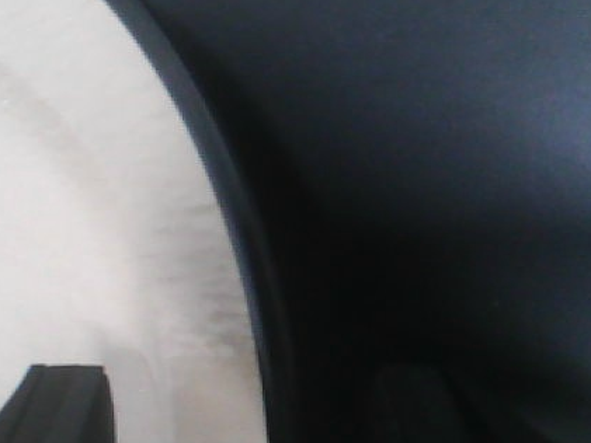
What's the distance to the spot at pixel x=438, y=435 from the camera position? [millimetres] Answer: Around 90 millimetres
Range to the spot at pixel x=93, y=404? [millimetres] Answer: Around 95 millimetres
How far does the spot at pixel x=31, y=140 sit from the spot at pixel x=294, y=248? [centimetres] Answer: Around 5.9 centimetres
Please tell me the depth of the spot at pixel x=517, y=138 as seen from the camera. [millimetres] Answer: Around 109 millimetres
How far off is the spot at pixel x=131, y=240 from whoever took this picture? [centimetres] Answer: Around 13.0 centimetres
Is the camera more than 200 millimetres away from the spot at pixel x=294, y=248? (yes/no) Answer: No
